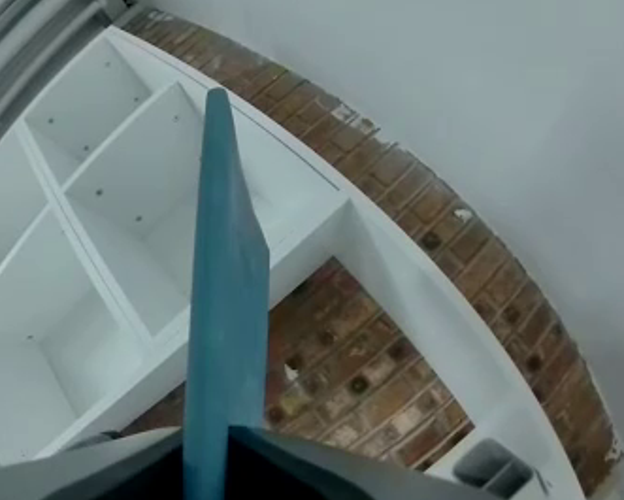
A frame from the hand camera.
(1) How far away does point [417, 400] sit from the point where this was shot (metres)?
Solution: 0.554 m.
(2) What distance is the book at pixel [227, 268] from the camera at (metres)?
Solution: 0.095 m.
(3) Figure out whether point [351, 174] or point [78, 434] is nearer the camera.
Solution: Point [78, 434].
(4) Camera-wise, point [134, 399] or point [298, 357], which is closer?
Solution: Point [134, 399].
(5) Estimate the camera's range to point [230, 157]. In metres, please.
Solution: 0.115 m.
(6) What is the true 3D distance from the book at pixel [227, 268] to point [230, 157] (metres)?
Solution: 0.050 m.
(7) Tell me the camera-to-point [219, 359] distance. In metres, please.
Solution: 0.082 m.
